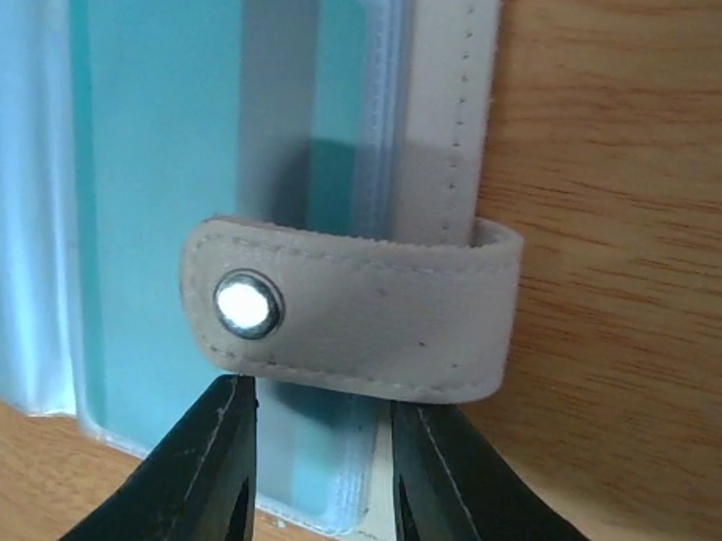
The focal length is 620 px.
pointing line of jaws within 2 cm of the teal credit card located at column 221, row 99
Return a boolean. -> False
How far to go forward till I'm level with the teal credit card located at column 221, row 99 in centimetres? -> 2.0 cm
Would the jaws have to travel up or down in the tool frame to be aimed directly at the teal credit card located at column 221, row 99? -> Up
